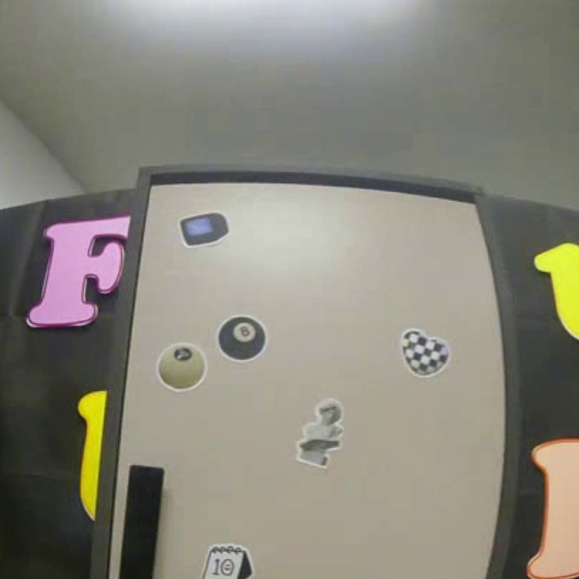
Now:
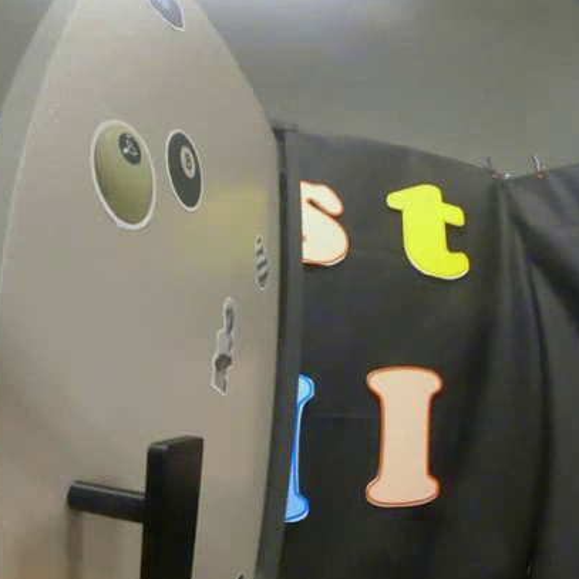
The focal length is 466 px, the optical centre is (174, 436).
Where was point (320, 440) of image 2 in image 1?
hidden
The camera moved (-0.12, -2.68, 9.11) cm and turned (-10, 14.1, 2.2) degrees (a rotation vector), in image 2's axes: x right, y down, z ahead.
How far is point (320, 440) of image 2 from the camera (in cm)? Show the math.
In image 1: hidden, so can't triangulate
Depth by eye ≈ 79.3 cm
